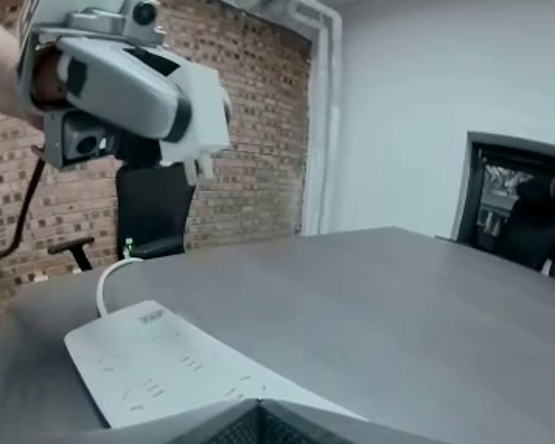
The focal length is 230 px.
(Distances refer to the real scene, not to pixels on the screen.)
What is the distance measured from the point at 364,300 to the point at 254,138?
170.2 cm

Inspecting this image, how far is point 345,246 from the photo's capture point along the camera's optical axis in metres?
0.543

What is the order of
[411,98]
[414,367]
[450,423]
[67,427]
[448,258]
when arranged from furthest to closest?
[411,98]
[448,258]
[414,367]
[450,423]
[67,427]

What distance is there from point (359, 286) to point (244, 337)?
0.649 ft

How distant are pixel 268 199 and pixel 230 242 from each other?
1.555ft

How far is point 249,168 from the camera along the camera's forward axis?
1798 mm

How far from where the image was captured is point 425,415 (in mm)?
107

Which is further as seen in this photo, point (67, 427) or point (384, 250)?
point (384, 250)

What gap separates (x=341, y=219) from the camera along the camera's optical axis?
1870 millimetres

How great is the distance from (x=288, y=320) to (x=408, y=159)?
5.238 feet

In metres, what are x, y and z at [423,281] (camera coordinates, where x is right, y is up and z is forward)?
(0.247, -0.088, 0.355)

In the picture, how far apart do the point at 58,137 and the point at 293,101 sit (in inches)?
82.82

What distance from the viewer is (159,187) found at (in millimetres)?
962

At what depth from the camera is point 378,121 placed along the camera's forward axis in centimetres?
161.2

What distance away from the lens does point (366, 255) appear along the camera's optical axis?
0.483 metres

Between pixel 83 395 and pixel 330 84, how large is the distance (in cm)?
210.3

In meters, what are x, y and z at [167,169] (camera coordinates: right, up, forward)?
(-0.461, 0.238, 0.962)

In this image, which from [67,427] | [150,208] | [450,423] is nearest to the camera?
[67,427]

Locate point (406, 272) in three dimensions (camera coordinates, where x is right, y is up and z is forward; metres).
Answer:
(0.235, -0.081, 0.393)

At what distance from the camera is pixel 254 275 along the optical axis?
33.5 cm

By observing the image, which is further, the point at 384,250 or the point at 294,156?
the point at 294,156

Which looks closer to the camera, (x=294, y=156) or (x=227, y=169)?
(x=227, y=169)

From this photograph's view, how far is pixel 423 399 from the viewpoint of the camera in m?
0.121
